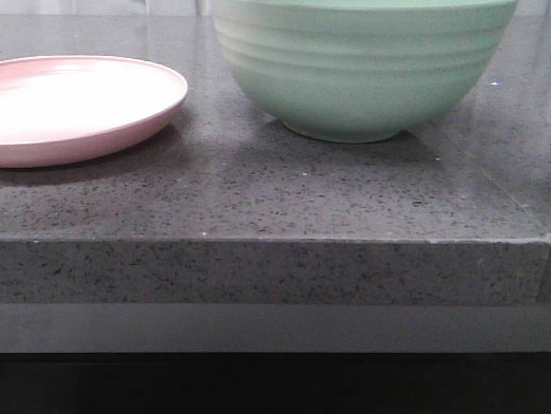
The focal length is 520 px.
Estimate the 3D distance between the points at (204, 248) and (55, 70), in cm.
27.4
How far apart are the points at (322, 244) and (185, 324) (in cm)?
9.7
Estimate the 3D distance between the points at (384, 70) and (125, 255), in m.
0.17
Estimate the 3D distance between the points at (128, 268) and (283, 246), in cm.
7.7
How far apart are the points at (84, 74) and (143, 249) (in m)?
0.25
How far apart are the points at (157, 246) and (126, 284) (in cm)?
2.8
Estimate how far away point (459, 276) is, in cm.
25.6
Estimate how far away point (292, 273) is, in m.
0.26
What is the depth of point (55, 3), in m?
0.84
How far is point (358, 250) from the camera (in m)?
0.25
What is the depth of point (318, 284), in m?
0.26
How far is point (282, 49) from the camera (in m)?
0.29
